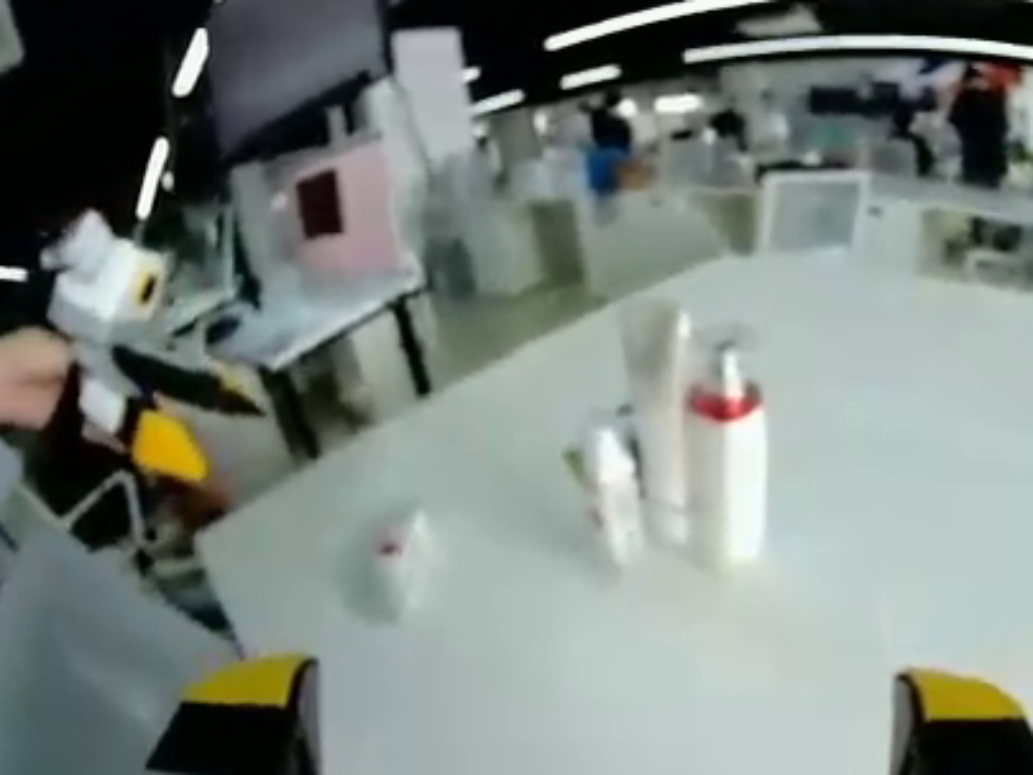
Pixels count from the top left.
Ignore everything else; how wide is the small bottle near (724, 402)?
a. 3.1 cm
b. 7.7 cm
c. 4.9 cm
c
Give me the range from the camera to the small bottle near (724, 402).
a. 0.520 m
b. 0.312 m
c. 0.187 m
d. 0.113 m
b
